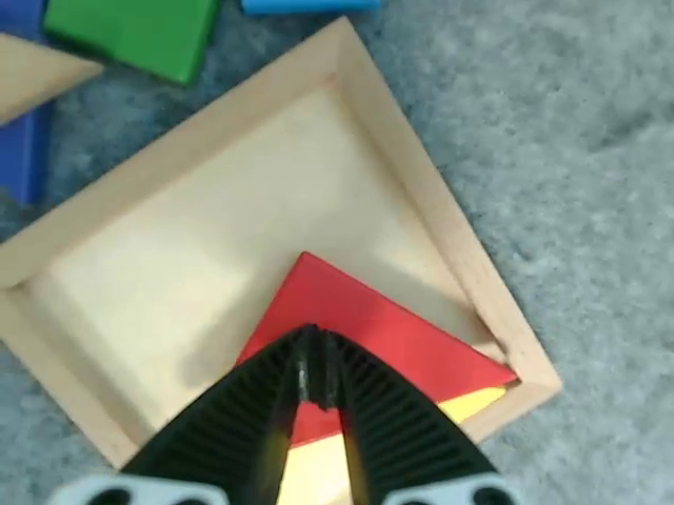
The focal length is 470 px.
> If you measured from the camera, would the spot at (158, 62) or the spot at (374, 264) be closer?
The spot at (158, 62).
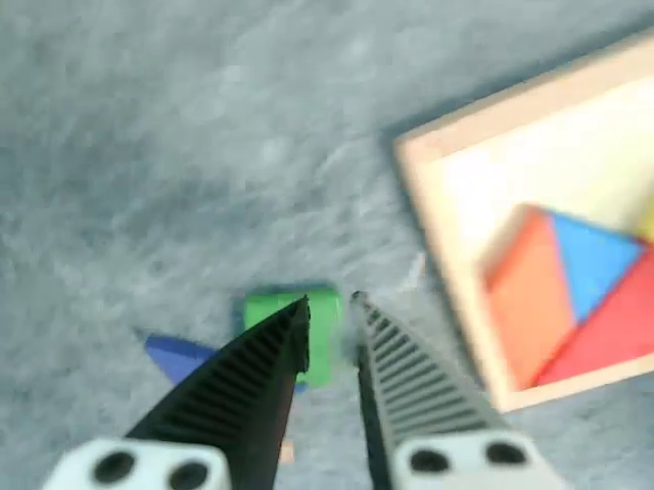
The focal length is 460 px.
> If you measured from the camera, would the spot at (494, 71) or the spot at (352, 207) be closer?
The spot at (494, 71).
